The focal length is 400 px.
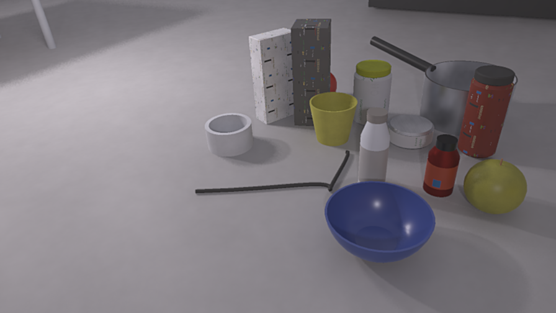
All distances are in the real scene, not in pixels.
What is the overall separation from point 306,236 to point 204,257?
0.478 feet

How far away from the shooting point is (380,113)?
0.58 metres

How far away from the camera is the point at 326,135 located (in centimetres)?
76.2

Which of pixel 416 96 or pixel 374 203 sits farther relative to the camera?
pixel 416 96

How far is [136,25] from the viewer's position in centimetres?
169.9

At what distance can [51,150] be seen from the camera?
0.82 m

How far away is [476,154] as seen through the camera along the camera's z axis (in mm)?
703

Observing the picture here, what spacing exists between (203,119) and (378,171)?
1.470ft

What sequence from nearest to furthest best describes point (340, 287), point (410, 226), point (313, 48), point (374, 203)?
point (340, 287), point (410, 226), point (374, 203), point (313, 48)

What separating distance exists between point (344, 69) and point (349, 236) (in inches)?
26.42

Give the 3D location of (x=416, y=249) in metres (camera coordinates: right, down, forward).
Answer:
(0.166, 0.111, 0.477)

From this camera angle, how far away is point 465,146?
0.71 meters

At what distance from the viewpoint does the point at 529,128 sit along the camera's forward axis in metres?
0.79

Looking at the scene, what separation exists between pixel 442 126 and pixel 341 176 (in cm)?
25.8

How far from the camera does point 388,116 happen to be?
0.87 m

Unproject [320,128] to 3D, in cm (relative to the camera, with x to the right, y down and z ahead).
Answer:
(8.1, -5.4, 75.9)

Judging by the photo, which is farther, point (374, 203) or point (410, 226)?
point (374, 203)

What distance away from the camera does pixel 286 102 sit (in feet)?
2.87

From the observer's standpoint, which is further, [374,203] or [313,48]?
[313,48]

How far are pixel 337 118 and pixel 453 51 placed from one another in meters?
0.68

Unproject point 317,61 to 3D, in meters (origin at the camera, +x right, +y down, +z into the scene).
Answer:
(0.076, -0.183, 0.771)

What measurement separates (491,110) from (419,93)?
1.025 feet

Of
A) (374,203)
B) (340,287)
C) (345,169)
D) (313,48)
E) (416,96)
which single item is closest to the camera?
(340,287)
